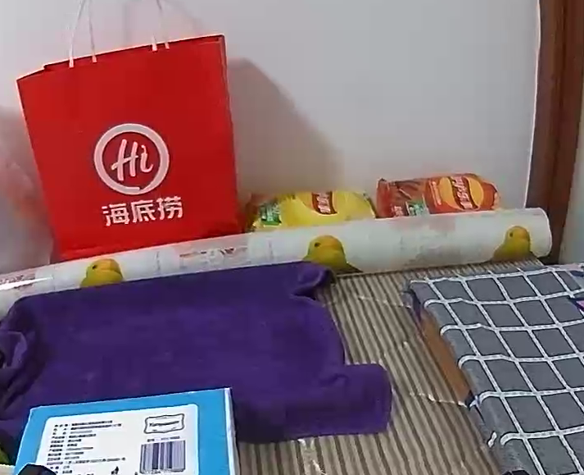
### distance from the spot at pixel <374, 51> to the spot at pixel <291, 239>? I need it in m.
Around 0.298 metres.

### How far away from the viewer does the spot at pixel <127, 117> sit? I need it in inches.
Somewhere near 20.4 inches.

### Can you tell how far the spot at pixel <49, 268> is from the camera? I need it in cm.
52.9 centimetres, roughly.

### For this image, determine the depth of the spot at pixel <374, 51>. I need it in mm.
Depth: 653 millimetres.

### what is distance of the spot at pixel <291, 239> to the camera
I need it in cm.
56.0 centimetres from the camera.

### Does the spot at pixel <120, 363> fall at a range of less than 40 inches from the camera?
yes

